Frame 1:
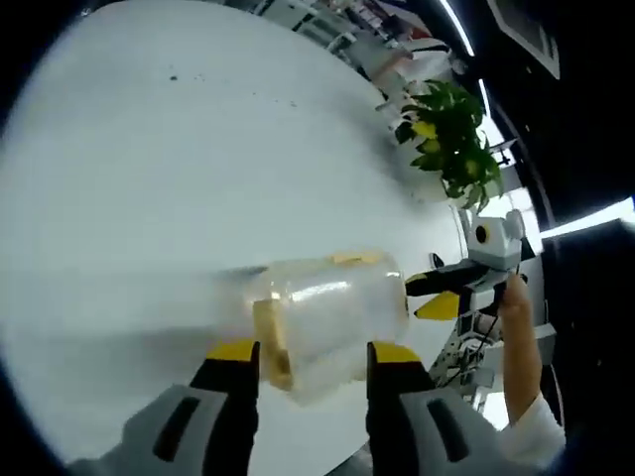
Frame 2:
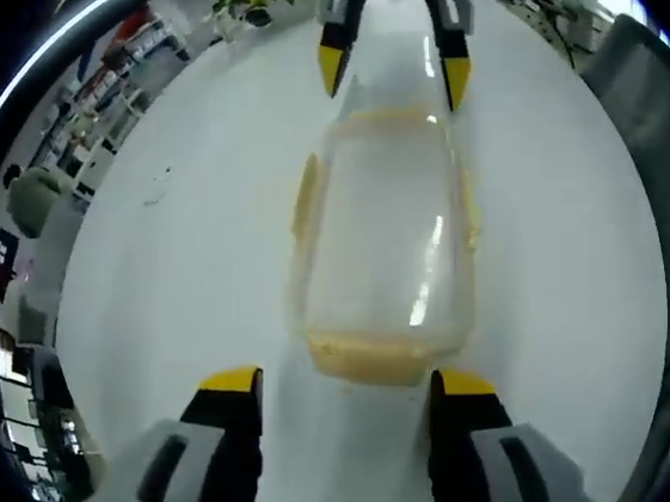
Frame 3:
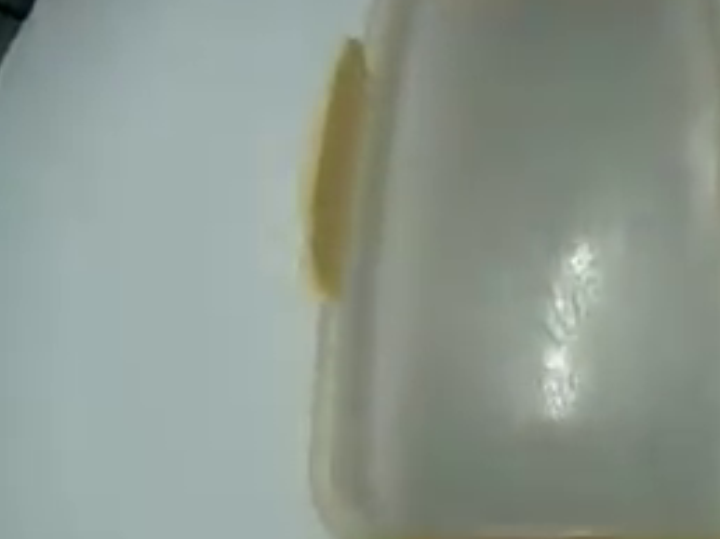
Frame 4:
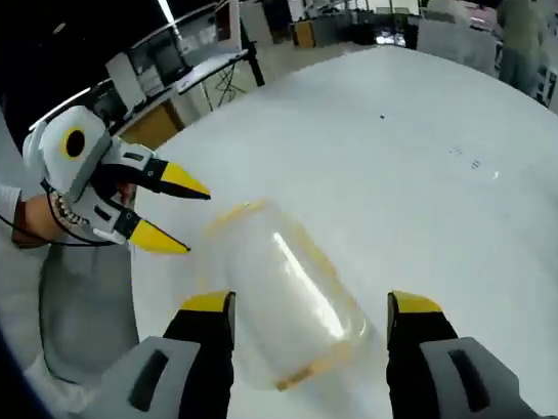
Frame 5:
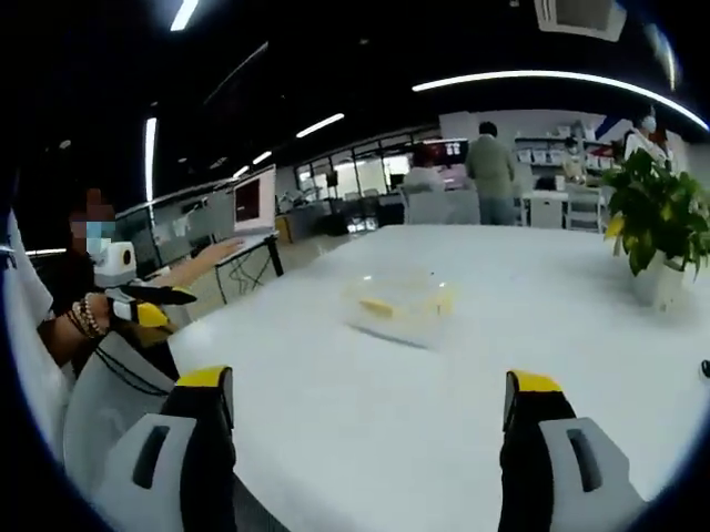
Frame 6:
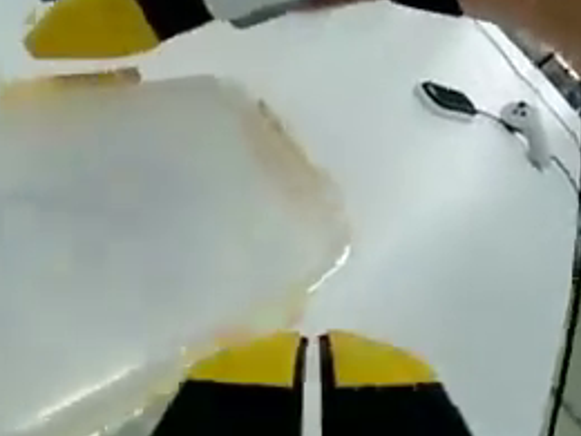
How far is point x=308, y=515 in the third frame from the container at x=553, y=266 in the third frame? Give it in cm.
8.4 centimetres
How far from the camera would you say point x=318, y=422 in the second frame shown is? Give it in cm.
12.7 centimetres
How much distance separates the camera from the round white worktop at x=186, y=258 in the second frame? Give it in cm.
21.4 centimetres
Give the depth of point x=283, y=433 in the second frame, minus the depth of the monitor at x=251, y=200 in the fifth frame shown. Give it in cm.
-69.8 centimetres
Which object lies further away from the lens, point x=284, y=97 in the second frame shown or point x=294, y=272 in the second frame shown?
point x=284, y=97 in the second frame shown
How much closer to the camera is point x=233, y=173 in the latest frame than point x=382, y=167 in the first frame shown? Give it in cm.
17.0 centimetres
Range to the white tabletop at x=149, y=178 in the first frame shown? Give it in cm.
14.2 centimetres
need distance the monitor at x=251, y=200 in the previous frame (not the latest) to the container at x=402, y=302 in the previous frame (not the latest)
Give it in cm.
71.5 centimetres
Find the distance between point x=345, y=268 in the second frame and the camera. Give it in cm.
15.9 centimetres
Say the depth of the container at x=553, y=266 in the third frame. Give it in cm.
13.1 centimetres
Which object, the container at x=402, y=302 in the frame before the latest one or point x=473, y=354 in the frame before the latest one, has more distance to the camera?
the container at x=402, y=302 in the frame before the latest one
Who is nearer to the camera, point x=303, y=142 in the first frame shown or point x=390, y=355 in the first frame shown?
point x=390, y=355 in the first frame shown
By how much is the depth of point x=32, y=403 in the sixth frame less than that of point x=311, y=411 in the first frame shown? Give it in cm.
3.4 centimetres
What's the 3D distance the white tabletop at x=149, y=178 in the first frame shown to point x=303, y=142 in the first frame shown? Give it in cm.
22.5 centimetres
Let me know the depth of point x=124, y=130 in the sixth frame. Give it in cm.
26.4 centimetres
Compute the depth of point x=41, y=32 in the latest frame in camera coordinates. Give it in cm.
13.9 centimetres
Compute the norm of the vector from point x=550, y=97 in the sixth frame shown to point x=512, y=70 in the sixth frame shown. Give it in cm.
16.4 centimetres
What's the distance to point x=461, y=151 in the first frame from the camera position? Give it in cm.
35.5 centimetres
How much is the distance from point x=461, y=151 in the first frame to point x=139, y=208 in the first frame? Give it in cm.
57.2 centimetres
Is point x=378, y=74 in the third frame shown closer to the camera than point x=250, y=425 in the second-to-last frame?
yes
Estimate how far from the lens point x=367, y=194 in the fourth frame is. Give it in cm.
28.1 centimetres
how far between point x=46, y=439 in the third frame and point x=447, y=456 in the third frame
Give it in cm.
13.5 centimetres
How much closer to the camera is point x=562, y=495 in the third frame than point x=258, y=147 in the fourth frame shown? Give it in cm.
32.2 centimetres
